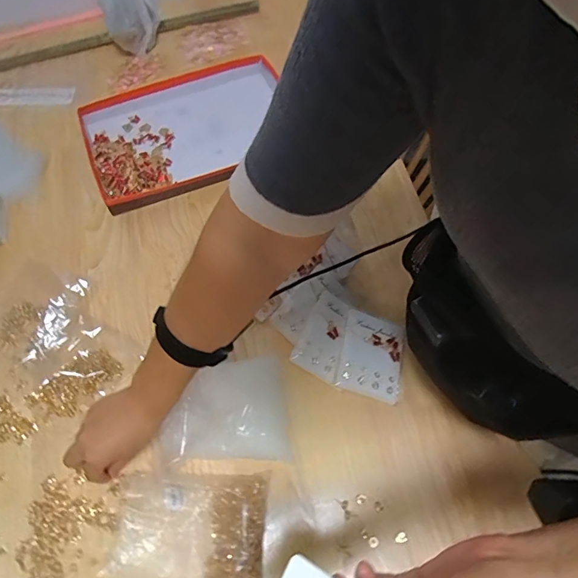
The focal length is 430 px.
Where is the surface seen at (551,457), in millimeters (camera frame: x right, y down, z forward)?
(295, 190, 491)

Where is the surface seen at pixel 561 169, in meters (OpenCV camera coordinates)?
(0.138, -0.060, 0.229)

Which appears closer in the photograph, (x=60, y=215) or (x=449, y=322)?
(x=449, y=322)

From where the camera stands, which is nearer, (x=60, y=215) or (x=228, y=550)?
(x=228, y=550)

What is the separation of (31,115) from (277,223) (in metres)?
0.661

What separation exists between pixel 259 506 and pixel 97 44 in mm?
850

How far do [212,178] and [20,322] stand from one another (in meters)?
0.345

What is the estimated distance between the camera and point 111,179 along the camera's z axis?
0.675 m

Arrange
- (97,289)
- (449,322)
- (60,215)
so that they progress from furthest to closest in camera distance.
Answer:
1. (60,215)
2. (97,289)
3. (449,322)

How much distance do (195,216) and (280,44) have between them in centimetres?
41.3

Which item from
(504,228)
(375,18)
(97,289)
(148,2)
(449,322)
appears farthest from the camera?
(148,2)

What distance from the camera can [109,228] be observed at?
25.83 inches

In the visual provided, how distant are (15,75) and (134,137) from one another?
0.285 m

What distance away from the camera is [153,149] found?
0.720 metres

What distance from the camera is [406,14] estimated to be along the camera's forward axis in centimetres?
21.7

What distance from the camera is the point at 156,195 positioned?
0.671 m

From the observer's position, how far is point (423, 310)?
1.462ft

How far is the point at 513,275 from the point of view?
0.940 feet

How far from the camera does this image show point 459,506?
491 mm

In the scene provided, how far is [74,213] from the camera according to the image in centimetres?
66.8

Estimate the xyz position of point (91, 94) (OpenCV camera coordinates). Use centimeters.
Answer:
(-35.8, -34.8, 78.7)

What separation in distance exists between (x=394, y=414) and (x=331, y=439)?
0.085 m

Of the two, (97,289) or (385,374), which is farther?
(97,289)
